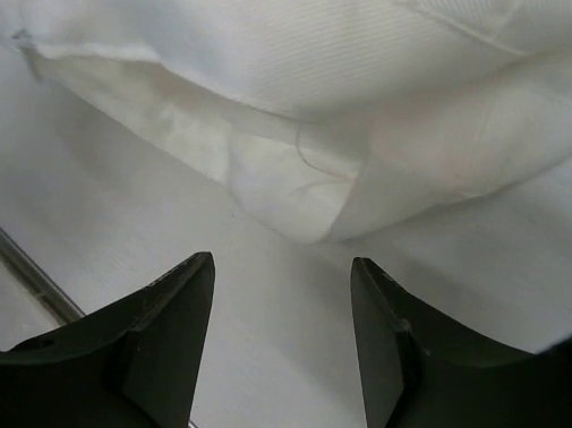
camera-nearest of point [452, 311] and point [487, 167] ... point [487, 167]
point [77, 293] minus point [505, 82] depth ... 19.5 cm
measured depth of point [108, 251] ... 31.1 cm
point [411, 121] depth from viewpoint ... 16.1 cm
point [163, 330] distance from viewpoint ... 10.3 cm
